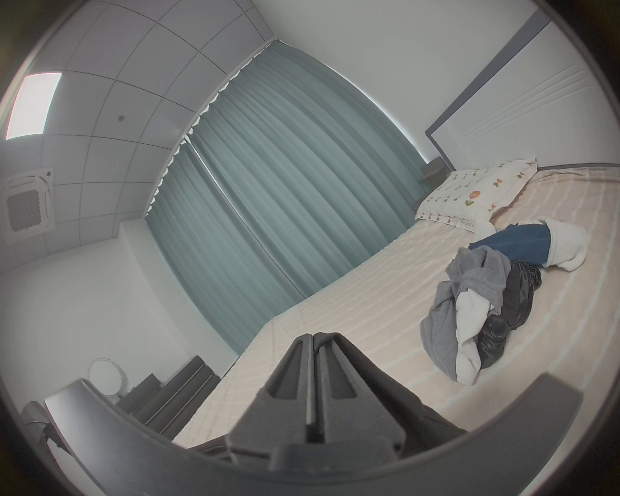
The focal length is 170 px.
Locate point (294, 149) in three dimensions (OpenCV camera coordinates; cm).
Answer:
(-13.7, -92.1, 141.6)

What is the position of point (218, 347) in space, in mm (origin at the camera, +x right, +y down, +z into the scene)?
(-1350, 1472, 2074)

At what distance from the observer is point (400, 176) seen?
1.287 metres

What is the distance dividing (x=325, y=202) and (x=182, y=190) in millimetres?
1881

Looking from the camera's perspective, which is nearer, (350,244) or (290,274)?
(350,244)

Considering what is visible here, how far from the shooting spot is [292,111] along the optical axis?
1.326 meters

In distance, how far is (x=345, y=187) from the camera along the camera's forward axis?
1404mm

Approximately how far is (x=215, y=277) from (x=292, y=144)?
1.788 metres

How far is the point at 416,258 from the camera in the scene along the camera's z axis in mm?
677

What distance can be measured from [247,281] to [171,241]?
1396 millimetres

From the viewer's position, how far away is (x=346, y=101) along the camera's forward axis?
1206 millimetres

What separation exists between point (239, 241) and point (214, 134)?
130.7 centimetres

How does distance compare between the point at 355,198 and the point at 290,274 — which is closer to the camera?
the point at 355,198

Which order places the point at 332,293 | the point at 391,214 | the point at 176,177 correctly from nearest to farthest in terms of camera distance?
the point at 332,293 → the point at 391,214 → the point at 176,177

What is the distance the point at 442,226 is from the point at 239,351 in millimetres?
2858

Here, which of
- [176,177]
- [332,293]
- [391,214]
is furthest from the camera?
[176,177]

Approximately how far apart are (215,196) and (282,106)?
3.933 ft

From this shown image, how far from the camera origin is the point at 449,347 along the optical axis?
0.689ft

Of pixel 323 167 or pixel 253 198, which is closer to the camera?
pixel 323 167

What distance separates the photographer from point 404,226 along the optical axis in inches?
53.98

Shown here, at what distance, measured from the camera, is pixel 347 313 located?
719 millimetres

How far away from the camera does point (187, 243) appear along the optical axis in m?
1.949

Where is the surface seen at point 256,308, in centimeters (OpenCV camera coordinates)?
(-64.7, 72.9, 191.8)
